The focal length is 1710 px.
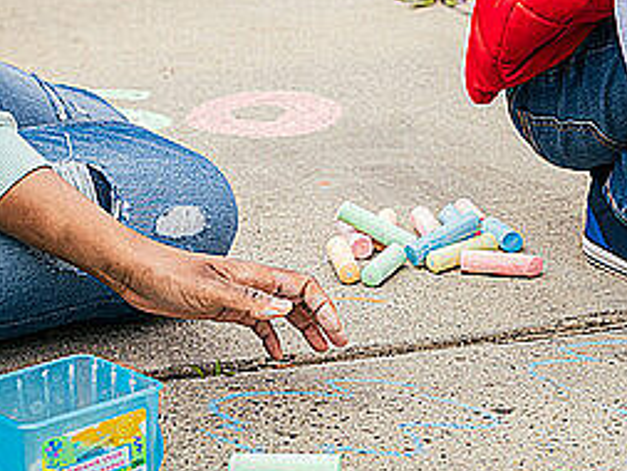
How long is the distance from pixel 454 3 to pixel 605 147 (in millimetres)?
1933

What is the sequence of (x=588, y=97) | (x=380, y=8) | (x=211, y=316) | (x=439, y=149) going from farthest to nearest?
(x=380, y=8), (x=439, y=149), (x=588, y=97), (x=211, y=316)

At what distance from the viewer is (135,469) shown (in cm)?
178

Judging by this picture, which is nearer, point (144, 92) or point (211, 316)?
point (211, 316)

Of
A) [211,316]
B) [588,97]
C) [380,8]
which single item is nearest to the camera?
[211,316]

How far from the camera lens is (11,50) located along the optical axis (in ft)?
12.5

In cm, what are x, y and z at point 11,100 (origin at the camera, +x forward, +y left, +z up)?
(238, 41, 19)

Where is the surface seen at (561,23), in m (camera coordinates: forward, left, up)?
(2.22, -0.32, 0.28)

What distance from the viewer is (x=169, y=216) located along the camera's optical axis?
224 cm

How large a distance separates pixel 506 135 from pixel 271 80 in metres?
0.61

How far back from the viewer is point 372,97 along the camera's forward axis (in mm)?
3376

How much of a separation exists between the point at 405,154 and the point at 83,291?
0.95 metres

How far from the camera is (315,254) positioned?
2.52m

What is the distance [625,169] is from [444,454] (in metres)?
0.62

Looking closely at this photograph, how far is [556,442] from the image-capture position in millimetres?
1915

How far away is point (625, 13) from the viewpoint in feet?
6.61

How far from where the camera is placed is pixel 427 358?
216 centimetres

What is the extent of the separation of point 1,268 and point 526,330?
67 cm

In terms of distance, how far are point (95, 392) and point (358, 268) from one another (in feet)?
1.96

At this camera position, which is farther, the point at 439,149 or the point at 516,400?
the point at 439,149

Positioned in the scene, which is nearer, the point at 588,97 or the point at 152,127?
the point at 588,97

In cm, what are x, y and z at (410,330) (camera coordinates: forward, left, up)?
(224, -13, -13)

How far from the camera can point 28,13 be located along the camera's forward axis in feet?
13.8
